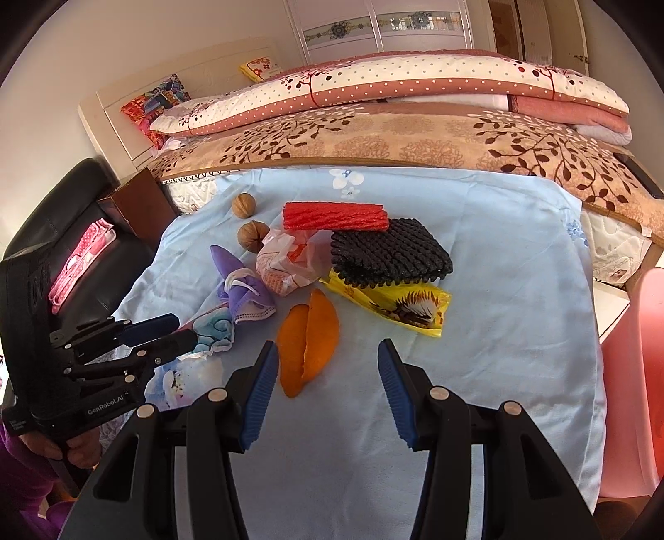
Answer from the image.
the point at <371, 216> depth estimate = 0.196 m
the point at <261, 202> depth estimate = 0.332 m
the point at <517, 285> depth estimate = 0.165 m
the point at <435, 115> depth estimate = 0.397 m
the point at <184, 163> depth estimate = 0.695 m
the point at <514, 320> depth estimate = 0.150 m
